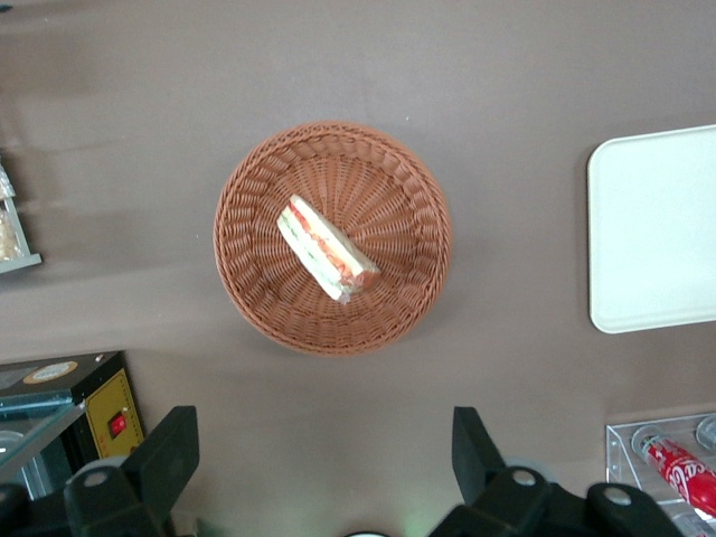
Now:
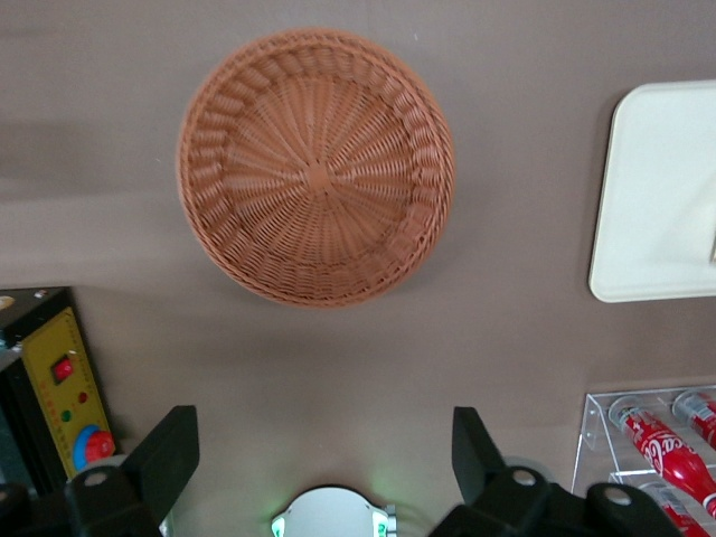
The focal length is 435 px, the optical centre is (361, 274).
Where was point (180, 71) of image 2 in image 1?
[214, 163]
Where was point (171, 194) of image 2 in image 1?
[209, 264]
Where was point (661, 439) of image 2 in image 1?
[683, 465]
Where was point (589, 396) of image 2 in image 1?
[608, 427]
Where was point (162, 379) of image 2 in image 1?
[203, 432]
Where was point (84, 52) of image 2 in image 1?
[139, 155]
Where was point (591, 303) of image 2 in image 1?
[596, 336]
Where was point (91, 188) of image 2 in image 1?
[142, 264]
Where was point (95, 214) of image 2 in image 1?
[145, 285]
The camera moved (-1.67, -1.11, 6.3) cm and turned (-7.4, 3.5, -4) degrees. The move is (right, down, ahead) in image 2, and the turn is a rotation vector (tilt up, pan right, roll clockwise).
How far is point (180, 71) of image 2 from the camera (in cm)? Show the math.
In image 1: (214, 163)
Lens distortion: small
Corrected for the turn = (214, 163) rotated by (7.4, -3.5, 4) degrees = (187, 86)
Disparity in y = 86 − 71 = 15 px
Pixels from centre = 86 − 274 = -188 px
Depth = (focal length × move down − pixels from centre × move ahead) ÷ disparity = (435 × (-1.11) − (-188) × 6.3) ÷ 15 = (-482.85 − (-1184.4)) ÷ 15 = 701.55 ÷ 15 = 46.8 cm
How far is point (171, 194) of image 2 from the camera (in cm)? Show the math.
In image 1: (209, 264)
Lens distortion: small
Corrected for the turn = (209, 264) rotated by (7.4, -3.5, 4) degrees = (179, 194)
Disparity in x = 179 − 171 = 8 px, too small to triangulate
Depth by eye ≈ 51.3 cm
